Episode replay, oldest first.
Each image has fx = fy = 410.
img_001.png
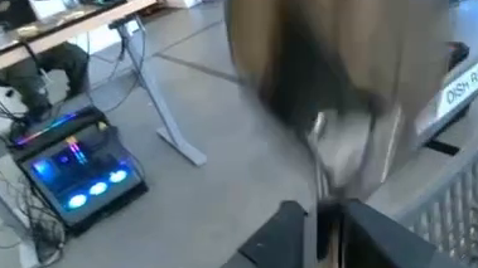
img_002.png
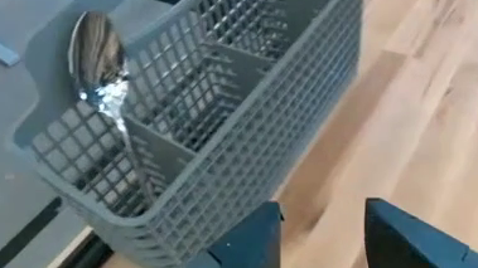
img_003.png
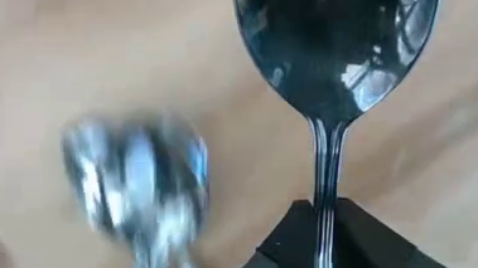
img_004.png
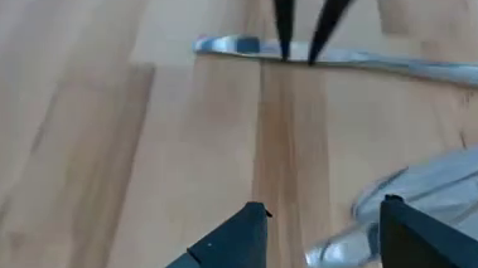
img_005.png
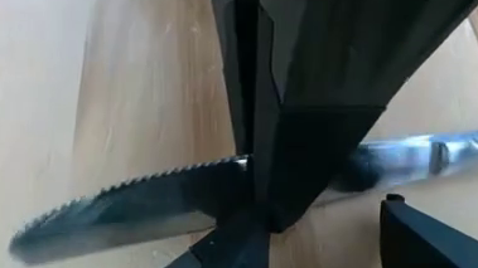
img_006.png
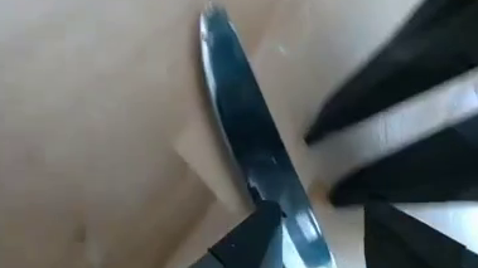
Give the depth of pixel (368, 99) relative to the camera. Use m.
I'd say 0.13 meters.
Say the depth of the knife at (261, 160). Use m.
Roughly 0.13 meters.
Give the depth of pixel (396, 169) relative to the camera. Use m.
Close to 0.13 meters.
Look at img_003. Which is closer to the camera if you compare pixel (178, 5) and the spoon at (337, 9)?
The spoon at (337, 9), I think.
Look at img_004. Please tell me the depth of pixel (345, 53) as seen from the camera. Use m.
The camera is 0.30 meters from pixel (345, 53).
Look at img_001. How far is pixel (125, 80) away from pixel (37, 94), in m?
approx 0.58 meters
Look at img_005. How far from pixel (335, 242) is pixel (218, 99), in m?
It comes to 0.06 meters.
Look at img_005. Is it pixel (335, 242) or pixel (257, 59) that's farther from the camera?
Pixel (335, 242), it's more distant.
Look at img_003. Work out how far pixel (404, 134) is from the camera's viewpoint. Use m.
It's roughly 0.17 meters from the lens.
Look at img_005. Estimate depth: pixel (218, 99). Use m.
About 0.14 meters from the camera.
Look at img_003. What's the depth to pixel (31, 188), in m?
The depth is 0.18 meters.
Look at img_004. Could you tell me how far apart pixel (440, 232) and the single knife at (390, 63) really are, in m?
Looks like 0.24 meters.
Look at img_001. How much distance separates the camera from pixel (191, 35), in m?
Around 5.19 meters.
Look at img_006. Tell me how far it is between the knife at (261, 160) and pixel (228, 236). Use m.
About 0.05 meters.
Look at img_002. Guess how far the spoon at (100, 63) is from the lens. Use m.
It's about 0.28 meters away.
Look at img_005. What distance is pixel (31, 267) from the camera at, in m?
Maybe 0.12 meters.
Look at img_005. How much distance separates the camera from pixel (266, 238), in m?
It's 0.09 meters away.
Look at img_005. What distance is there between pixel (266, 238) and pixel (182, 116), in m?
Approximately 0.06 meters.
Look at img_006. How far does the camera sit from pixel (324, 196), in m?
I'd say 0.14 meters.
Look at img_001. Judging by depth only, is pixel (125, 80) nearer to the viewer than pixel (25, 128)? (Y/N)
N
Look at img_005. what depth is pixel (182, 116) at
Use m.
Depth: 0.14 meters.
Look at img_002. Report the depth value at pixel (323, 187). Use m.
Depth: 0.38 meters.
